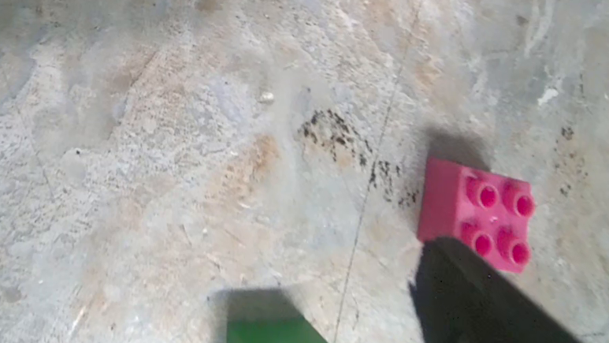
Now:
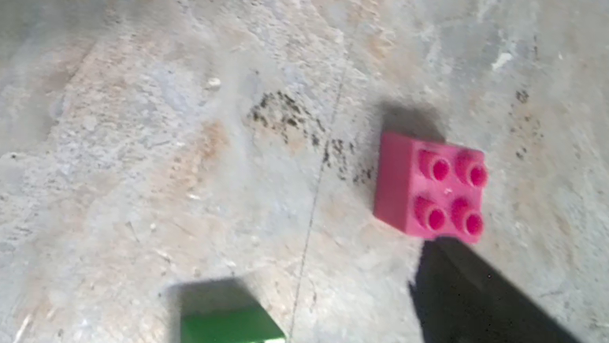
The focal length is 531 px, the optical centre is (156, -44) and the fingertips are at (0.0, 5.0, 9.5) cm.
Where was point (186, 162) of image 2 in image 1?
[238, 171]
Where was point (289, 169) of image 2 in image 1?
[337, 186]
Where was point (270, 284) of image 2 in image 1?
[315, 298]
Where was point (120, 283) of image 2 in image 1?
[172, 284]
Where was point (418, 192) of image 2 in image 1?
[465, 218]
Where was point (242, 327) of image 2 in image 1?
[288, 336]
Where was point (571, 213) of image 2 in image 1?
out of view
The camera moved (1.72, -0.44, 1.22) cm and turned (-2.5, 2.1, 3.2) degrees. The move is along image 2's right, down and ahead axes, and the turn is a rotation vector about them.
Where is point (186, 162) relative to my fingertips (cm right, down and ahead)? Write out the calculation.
Same point in image 1: (238, 171)
Lens distortion: small
Corrected for the turn = (238, 171) rotated by (2.5, -2.1, -3.2) degrees = (228, 139)
Disparity in x = 228 - 186 = 42 px
Pixels from centre = 228 - 156 = 72 px
Depth = (focal length * move right - pixels from centre * move ahead) / disparity = (531 * 1.72 - 72 * 1.22) / 42 = (913.32 - 87.84) / 42 = 825.48 / 42 = 19.7 cm
Right of the camera ~ 1.1 cm
Down from the camera ~ 7.1 cm
From the fingertips = (right, down, depth) - fingertips = (1.1, 7.1, 19.7) - (0.0, 5.0, 9.5) = (1.1, 2.1, 10.2) cm
Is that point where the fingertips would close? no
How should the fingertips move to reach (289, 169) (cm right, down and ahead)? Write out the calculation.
Same point in image 1: (337, 186)
Lens distortion: small
Corrected for the turn = (337, 186) rotated by (2.5, -2.1, -3.2) degrees = (324, 147)
Disparity in x = 324 - 289 = 35 px
Pixels from centre = 324 - 156 = 168 px
Depth = (focal length * move right - pixels from centre * move ahead) / disparity = (531 * 1.72 - 168 * 1.22) / 35 = (913.32 - 204.96) / 35 = 708.36 / 35 = 20.2 cm
Right of the camera ~ 5.1 cm
Down from the camera ~ 7.6 cm
From the fingertips = (right, down, depth) - fingertips = (5.1, 7.6, 20.2) - (0.0, 5.0, 9.5) = (5.1, 2.6, 10.7) cm
Is that point where the fingertips would close? no
